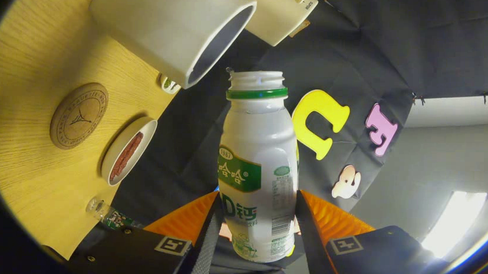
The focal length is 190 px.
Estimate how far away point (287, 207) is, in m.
0.115
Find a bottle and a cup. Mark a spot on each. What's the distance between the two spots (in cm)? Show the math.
Bottle: pixel (257, 163), depth ≈ 10.2 cm
Cup: pixel (169, 19), depth ≈ 7.9 cm
Gap in the image plane ≈ 9.8 cm
Depth gap = 10.2 - 7.9 = 2.3 cm
Total distance = √(gap in the image plane² + depth gap²) = √(9.8² + 2.3²) = 10.1 cm
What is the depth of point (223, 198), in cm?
12.0
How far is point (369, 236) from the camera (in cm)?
6.4
